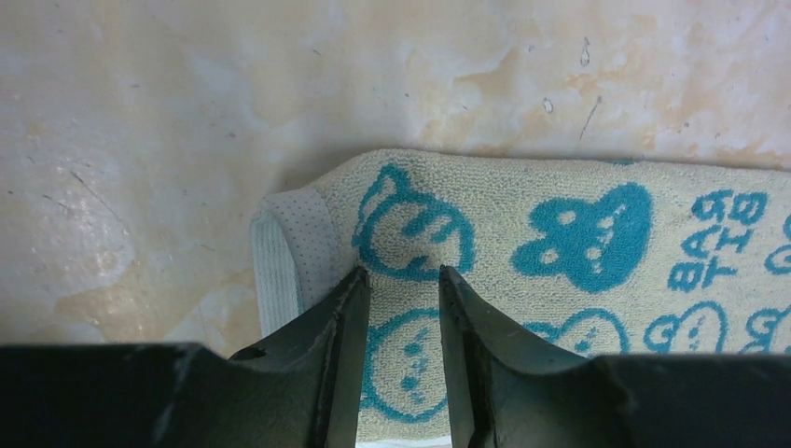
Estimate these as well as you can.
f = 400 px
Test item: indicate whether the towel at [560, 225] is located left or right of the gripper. right
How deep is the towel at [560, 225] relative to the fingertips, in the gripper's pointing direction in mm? roughly 26 millimeters
